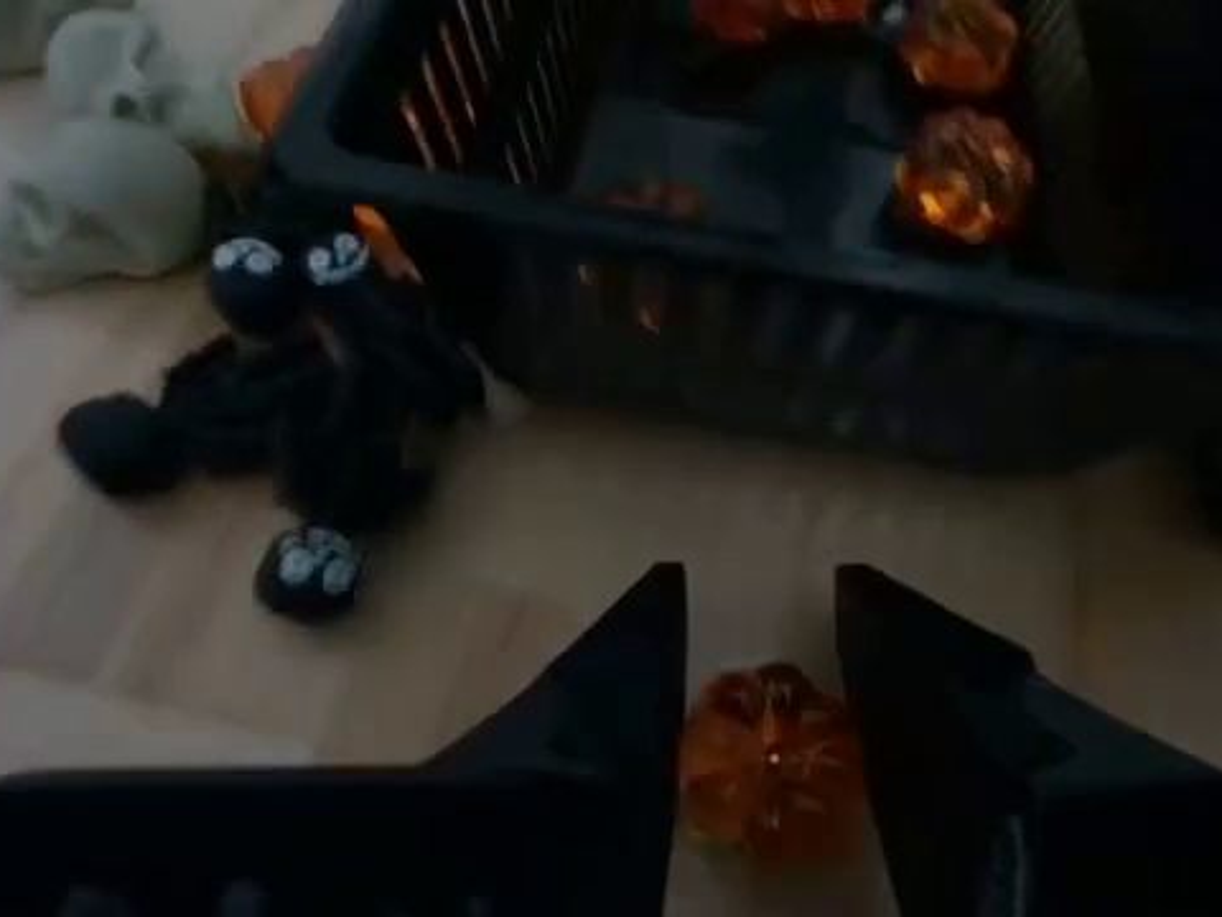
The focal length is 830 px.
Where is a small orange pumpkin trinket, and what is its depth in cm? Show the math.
Position in the image: (772, 760)
Opposite edges: (766, 666), (777, 862)
Size in the image = sqrt((777 - 766)^2 + (862 - 666)^2) = 196 px
Physical size: about 2.3 cm
Distance = focal length * physical size / size in the image = 830 * 2.3 / 196 = 9.7 cm
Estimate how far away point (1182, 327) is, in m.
0.080
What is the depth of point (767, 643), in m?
0.113
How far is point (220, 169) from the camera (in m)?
0.133
